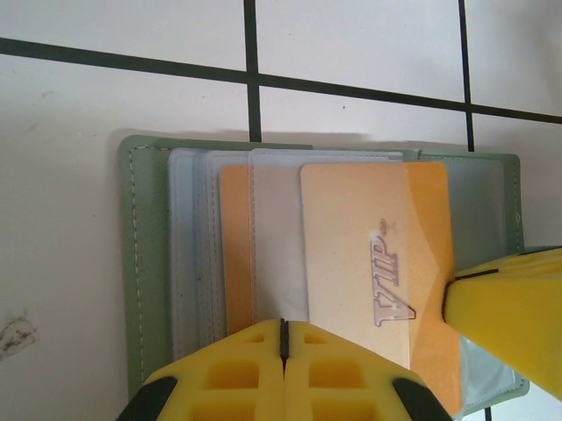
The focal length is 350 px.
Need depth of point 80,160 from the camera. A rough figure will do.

9 centimeters

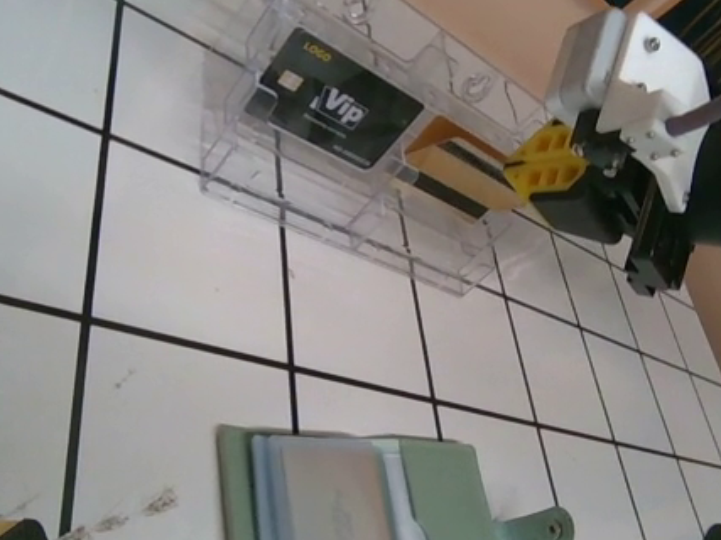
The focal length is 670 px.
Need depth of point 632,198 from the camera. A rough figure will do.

31 centimeters

